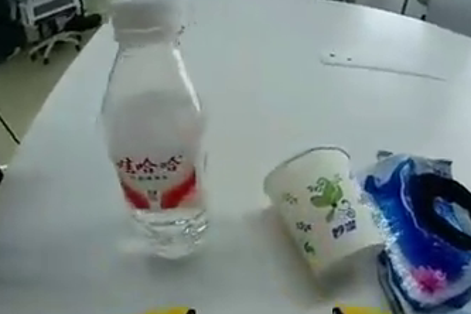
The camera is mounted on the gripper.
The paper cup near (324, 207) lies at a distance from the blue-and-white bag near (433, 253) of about 11cm.
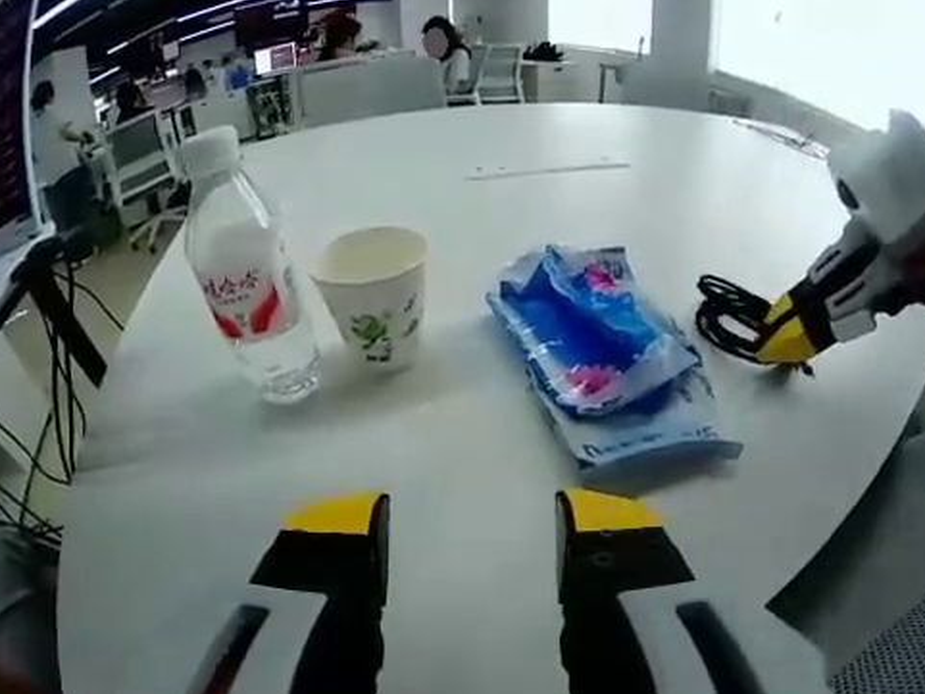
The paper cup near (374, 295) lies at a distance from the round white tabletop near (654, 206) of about 42cm.
